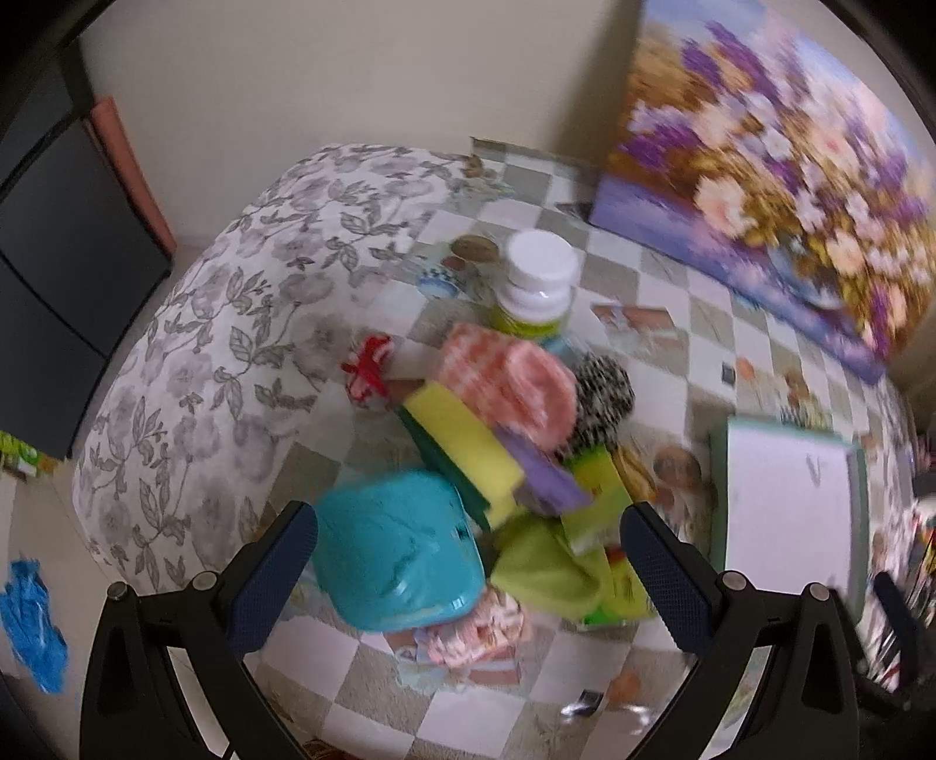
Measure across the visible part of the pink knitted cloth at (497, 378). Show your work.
Actual size ≈ 11.0 cm
Edges: (439, 351), (576, 414)
Size in the image = sqrt((576 - 439)^2 + (414 - 351)^2) = 151 px
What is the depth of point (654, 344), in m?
0.321
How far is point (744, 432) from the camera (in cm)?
27.1
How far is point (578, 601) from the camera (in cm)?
19.5
